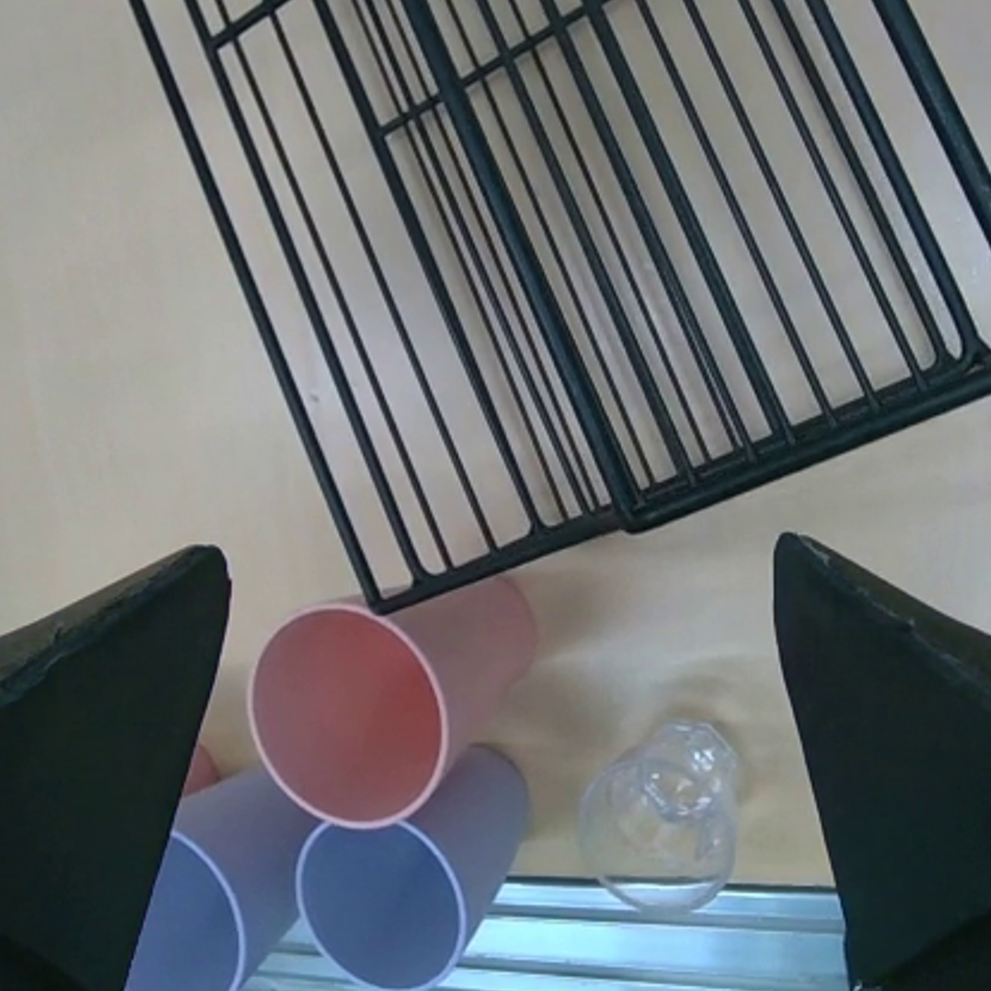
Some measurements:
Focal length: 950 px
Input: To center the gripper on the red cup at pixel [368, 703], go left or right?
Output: left
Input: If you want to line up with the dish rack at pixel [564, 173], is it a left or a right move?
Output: right
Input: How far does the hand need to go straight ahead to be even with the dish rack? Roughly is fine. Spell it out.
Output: two hundred ninety-five millimetres
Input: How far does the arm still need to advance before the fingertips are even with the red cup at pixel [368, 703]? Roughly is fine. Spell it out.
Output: ninety-seven millimetres
